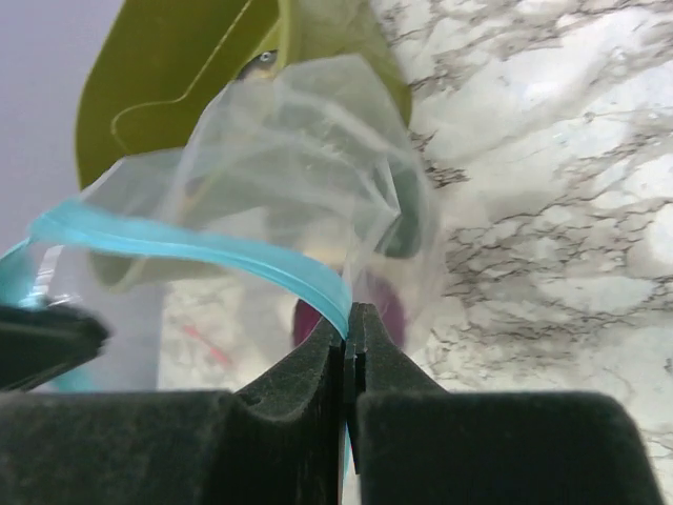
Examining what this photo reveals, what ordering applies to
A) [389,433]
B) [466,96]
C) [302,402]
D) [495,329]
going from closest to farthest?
[389,433]
[302,402]
[495,329]
[466,96]

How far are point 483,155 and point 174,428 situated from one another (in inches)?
14.82

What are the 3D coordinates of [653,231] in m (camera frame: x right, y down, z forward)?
(0.208, -0.014, 0.281)

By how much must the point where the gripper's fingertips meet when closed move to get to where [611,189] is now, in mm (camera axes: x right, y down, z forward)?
(185, -63, 152)

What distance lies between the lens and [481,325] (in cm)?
36.6

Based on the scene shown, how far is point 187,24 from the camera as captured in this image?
0.53m

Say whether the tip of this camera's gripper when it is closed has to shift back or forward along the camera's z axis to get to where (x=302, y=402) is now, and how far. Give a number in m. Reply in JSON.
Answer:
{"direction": "back", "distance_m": 0.078}

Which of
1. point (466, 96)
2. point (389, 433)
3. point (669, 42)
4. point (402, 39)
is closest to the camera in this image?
point (389, 433)

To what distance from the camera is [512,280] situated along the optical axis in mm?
349

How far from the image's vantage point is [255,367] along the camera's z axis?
1.915ft

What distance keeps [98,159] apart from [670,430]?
0.63 meters

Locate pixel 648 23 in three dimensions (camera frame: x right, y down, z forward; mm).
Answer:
(210, -154, 289)

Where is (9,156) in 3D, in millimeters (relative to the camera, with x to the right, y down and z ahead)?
(-445, -132, 656)

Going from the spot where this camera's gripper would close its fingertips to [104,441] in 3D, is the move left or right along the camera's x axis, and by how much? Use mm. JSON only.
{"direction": "left", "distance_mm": 22}

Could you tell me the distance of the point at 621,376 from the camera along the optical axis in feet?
0.95

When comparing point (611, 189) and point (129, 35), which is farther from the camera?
point (129, 35)

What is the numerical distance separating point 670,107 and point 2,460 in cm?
35.9

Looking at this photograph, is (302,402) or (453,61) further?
(453,61)

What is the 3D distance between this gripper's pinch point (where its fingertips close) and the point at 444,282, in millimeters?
259

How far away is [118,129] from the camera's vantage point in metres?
0.60

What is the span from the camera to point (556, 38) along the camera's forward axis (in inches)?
13.11

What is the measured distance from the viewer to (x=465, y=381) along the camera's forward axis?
0.37 m

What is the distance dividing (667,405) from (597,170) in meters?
0.16

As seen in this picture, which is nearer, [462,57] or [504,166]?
[504,166]

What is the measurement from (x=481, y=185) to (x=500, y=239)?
0.159ft

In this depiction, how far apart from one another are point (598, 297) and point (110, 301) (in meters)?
0.71

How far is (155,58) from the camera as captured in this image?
21.80 inches
